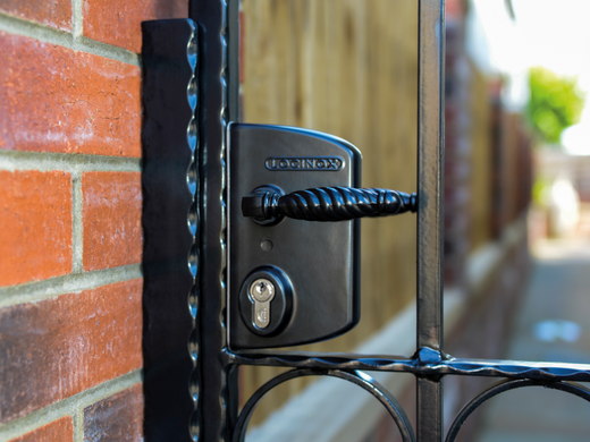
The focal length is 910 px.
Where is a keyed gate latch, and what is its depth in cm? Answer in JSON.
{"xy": [289, 247], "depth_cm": 64.6}
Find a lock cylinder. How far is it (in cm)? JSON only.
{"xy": [266, 300], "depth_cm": 64.1}
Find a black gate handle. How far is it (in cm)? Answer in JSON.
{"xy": [323, 204], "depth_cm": 59.4}
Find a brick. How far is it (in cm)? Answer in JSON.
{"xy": [111, 219], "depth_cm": 63.2}
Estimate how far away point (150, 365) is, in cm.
66.2
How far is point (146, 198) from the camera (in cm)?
66.1
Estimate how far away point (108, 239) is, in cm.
62.8
